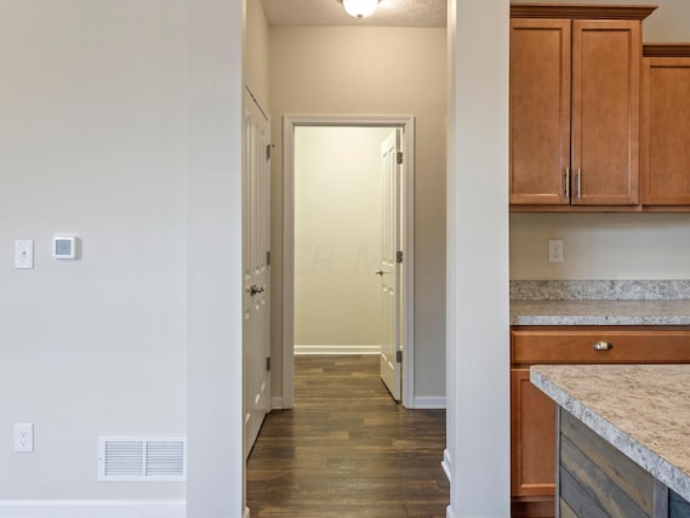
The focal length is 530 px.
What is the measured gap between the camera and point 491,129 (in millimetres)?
2110

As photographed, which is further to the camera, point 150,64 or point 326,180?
point 326,180

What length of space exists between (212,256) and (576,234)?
185cm

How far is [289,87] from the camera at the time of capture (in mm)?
3744

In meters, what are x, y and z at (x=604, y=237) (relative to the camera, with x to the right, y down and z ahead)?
(1.36, -0.11, 2.72)

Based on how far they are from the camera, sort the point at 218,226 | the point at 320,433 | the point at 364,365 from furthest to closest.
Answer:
the point at 364,365 > the point at 320,433 > the point at 218,226

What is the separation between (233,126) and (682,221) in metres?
2.33

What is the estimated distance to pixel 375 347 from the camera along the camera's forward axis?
5.65 metres

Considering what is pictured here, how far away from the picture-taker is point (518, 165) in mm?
2328

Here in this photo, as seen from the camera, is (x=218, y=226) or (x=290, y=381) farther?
(x=290, y=381)

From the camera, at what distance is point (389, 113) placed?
375cm

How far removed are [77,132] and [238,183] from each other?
0.78 meters

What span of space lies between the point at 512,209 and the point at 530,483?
118cm

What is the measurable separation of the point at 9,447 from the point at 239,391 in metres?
1.06

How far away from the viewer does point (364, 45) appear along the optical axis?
3.75 metres

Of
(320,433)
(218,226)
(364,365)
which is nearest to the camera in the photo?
(218,226)

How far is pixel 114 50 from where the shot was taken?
2.25m

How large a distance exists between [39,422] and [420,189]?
8.71 feet

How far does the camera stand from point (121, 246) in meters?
2.26

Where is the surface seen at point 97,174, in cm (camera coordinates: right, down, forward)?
(-105, -36, 226)

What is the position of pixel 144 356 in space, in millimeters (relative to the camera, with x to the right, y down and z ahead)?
(-849, 412, 2260)

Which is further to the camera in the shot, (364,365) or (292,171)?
(364,365)

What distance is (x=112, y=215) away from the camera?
7.42ft
